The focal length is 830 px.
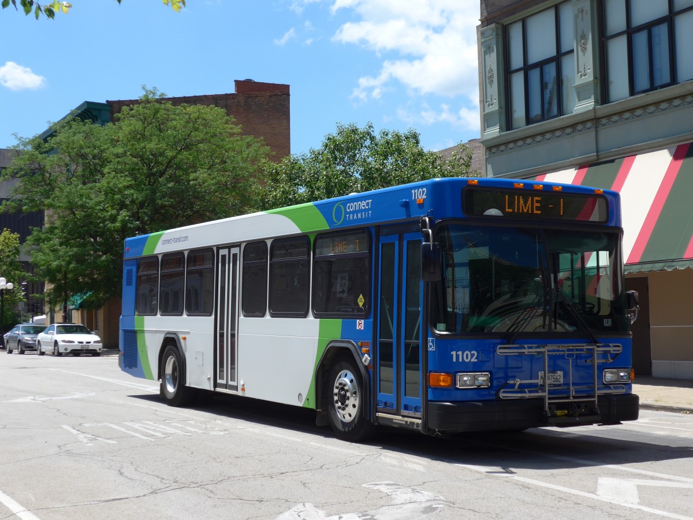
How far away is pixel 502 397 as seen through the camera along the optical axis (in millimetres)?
8891

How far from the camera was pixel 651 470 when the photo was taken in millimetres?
8414

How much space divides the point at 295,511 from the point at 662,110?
1559 centimetres

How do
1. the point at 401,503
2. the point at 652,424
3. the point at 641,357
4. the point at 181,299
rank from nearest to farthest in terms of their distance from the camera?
1. the point at 401,503
2. the point at 652,424
3. the point at 181,299
4. the point at 641,357

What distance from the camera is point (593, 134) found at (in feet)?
68.2

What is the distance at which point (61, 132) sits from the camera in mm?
42000

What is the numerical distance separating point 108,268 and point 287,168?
414 inches

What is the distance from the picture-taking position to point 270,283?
1230 centimetres

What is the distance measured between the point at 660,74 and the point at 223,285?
12069 mm

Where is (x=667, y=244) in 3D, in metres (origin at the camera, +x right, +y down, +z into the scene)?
(6.48, -0.31, 16.72)

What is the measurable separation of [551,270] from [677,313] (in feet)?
36.3

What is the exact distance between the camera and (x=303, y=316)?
450 inches

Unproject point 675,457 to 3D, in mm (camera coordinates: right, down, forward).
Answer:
(3679, 2212, 9281)

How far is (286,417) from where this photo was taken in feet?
44.2

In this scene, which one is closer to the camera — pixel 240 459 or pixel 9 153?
pixel 240 459

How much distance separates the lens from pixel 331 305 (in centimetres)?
1083

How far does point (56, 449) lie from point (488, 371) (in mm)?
5375

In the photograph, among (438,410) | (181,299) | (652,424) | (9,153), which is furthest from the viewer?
(9,153)

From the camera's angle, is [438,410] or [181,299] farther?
[181,299]

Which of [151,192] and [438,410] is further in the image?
[151,192]

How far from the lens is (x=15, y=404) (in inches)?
617

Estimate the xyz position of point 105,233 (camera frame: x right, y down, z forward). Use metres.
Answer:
(-11.47, -1.25, 39.47)

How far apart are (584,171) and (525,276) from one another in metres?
12.4
